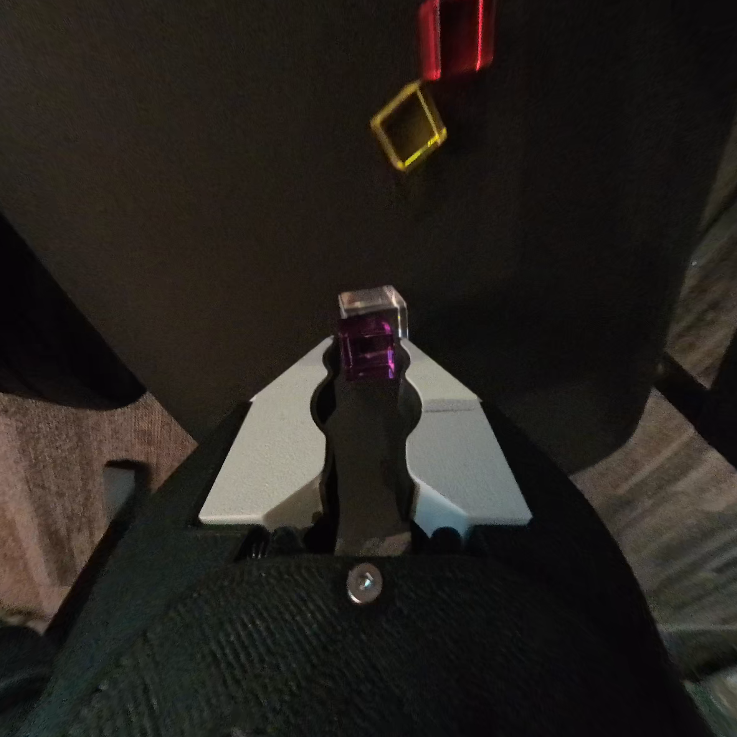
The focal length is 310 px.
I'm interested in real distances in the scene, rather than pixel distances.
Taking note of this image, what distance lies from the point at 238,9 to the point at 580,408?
1.198 feet

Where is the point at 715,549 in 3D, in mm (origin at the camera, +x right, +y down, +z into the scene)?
(1880, 978, 1675)

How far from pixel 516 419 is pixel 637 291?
14.2 cm

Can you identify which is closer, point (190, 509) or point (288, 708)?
point (288, 708)

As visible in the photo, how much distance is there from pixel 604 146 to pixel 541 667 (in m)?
0.26

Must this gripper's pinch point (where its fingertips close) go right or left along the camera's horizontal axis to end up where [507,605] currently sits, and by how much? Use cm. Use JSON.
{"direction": "right", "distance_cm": 2.2}

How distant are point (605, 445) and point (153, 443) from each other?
3.280 feet

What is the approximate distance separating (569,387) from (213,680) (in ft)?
1.05

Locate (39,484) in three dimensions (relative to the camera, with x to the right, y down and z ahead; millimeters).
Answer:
(-942, 332, 885)

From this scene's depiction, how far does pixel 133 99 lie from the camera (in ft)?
0.47

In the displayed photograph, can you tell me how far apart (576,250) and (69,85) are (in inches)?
11.71

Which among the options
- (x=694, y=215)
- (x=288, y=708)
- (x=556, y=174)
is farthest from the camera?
(x=694, y=215)

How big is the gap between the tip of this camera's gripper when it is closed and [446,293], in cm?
9.6

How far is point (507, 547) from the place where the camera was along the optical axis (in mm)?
58

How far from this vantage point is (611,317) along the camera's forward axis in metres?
0.26

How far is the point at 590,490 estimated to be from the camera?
121.7 centimetres

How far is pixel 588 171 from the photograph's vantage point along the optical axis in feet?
0.63

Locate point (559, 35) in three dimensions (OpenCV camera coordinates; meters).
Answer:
(0.094, -0.164, 0.152)

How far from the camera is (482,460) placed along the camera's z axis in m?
0.08

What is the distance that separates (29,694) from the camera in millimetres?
256

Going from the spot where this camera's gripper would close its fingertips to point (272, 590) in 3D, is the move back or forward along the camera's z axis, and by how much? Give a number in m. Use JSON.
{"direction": "back", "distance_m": 0.104}

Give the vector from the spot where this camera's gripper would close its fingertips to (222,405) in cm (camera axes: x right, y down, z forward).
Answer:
(-11.9, 4.4, 10.0)

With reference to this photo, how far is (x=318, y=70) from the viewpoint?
14.5cm

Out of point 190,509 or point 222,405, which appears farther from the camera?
point 222,405

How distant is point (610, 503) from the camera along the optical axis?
4.222 ft

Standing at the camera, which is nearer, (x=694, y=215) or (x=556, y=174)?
(x=556, y=174)

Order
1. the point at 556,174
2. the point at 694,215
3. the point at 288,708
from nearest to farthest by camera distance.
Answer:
the point at 288,708
the point at 556,174
the point at 694,215
